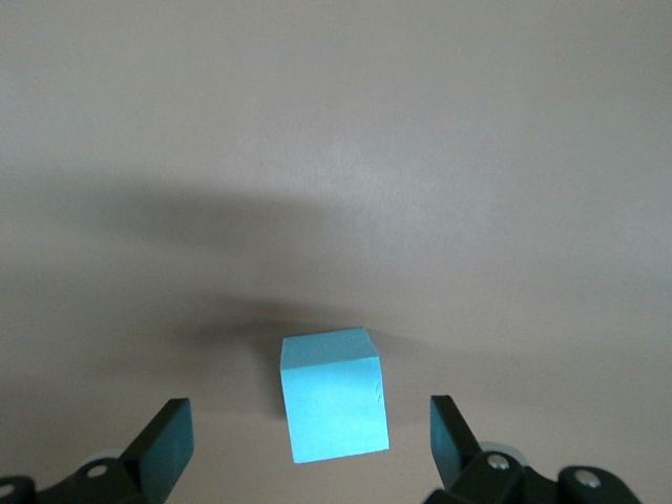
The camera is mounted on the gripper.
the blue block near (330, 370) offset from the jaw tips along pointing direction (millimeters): 71
